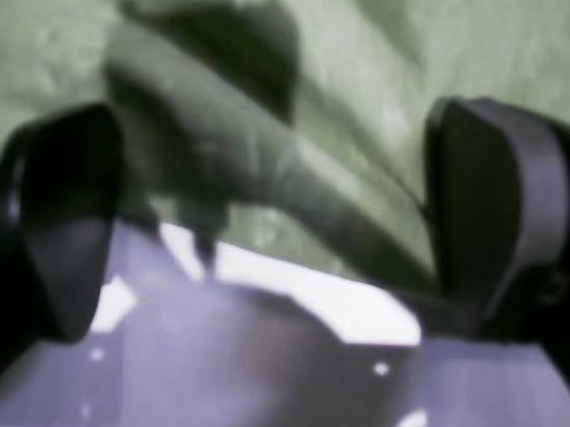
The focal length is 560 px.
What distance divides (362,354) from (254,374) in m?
0.023

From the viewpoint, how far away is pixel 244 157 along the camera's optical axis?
4.23 inches

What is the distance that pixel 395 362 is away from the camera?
0.394ft

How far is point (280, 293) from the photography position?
118mm

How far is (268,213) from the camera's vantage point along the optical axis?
10.8cm

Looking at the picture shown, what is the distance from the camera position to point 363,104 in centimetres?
10.8

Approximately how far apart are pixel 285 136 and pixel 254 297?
0.035m

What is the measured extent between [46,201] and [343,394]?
0.073m

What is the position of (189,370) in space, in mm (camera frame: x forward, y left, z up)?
(120, 20, -33)

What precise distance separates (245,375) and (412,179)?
0.054m

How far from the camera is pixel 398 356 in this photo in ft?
0.394

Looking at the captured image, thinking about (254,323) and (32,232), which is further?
(254,323)

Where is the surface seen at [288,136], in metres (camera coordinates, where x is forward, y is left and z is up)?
(0.109, -0.001, 0.015)

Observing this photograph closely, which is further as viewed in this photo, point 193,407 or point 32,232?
point 193,407

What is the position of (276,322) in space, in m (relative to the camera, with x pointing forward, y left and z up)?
(0.119, 0.002, -0.023)

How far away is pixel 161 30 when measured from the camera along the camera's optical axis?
4.36 inches

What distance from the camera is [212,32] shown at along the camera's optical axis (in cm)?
11.3

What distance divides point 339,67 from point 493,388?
0.075 meters

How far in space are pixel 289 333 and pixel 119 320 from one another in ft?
0.118

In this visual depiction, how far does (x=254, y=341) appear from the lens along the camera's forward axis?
0.120m
